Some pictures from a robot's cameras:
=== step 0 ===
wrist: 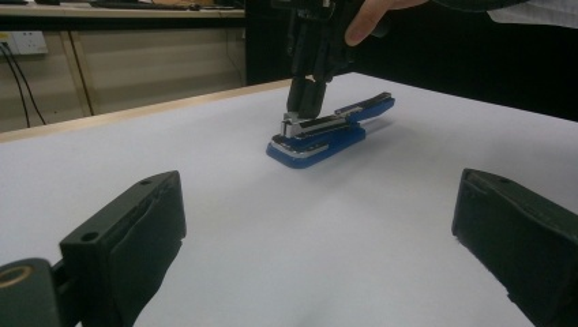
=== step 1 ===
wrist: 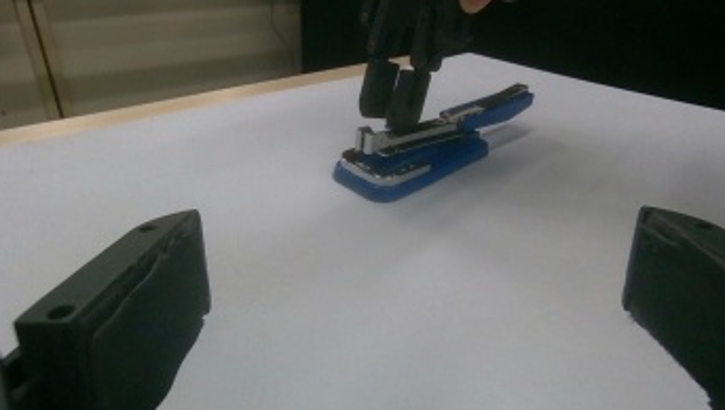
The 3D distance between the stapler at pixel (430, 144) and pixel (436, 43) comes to three inches.
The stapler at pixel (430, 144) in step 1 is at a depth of thirteen inches.
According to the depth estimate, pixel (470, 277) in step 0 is eight inches from the camera.
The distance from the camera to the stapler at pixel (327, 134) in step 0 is fourteen inches.
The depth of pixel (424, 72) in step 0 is thirty-four inches.
